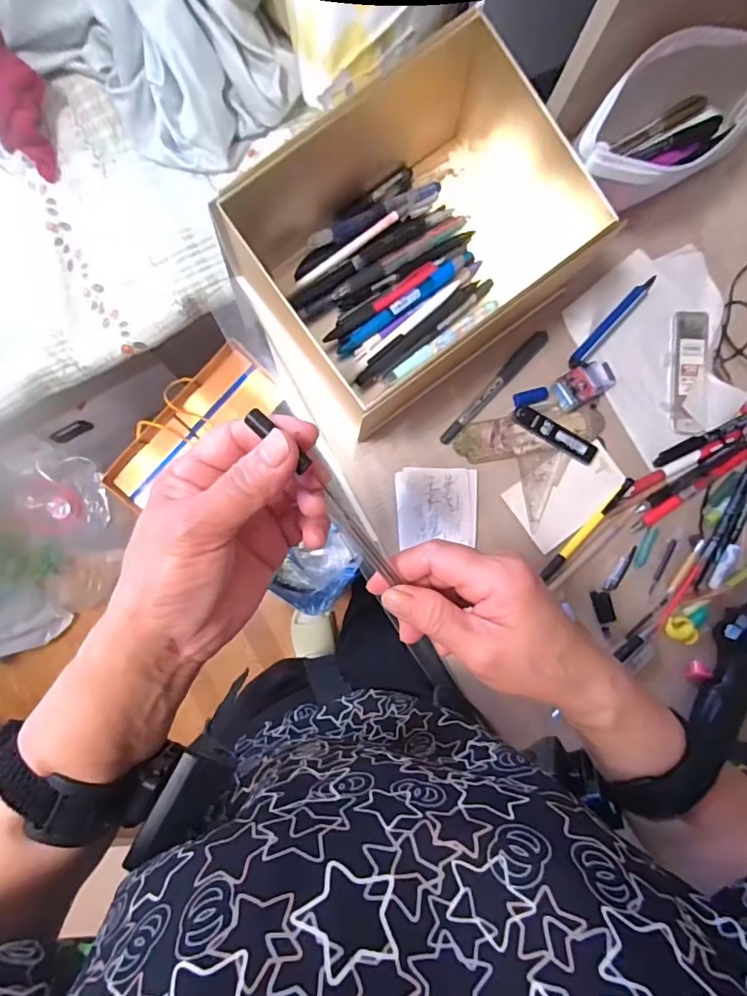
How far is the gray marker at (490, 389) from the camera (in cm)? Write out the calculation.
Edges: (545, 331), (441, 443)
Real size across the view ≈ 14.4 cm
Size in pixels = sqrt((545 - 441)^2 + (443 - 331)^2) = 153 px
Focal length ≈ 500 px
Distance from the camera = focal length * real size / size in pixels = 500 * 14.4 / 153 = 47.1 cm
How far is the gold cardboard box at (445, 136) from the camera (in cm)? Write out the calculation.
Edges: (266, 339), (556, 124)
Real size across the view ≈ 29.9 cm
Size in pixels = sqrt((556 - 266)^2 + (339 - 124)^2) = 361 px
Distance from the camera = focal length * real size / size in pixels = 500 * 29.9 / 361 = 41.4 cm
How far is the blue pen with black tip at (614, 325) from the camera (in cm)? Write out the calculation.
Edges: (654, 275), (569, 369)
Real size across the view ≈ 11.7 cm
Size in pixels = sqrt((654 - 569)^2 + (369 - 275)^2) = 127 px
Distance from the camera = focal length * real size / size in pixels = 500 * 11.7 / 127 = 46.1 cm
